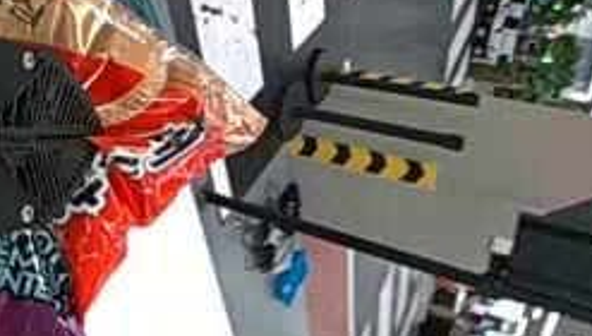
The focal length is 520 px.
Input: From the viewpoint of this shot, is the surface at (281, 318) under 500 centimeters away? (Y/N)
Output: Y.
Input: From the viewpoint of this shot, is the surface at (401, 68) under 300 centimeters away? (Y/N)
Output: N.
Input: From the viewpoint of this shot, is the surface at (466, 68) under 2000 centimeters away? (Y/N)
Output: Y.
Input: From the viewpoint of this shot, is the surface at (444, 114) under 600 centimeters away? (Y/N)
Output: Y.
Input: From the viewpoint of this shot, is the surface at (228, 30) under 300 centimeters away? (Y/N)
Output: Y.
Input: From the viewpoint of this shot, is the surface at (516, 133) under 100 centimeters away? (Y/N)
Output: N.
